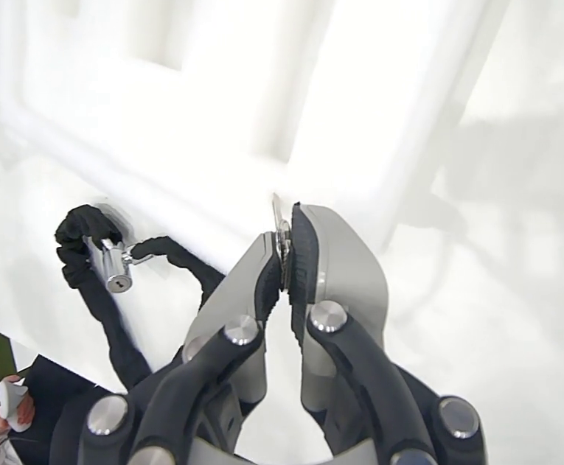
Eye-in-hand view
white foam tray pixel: x=430, y=42
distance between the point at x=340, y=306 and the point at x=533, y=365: 145 millimeters
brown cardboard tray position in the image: not in the image
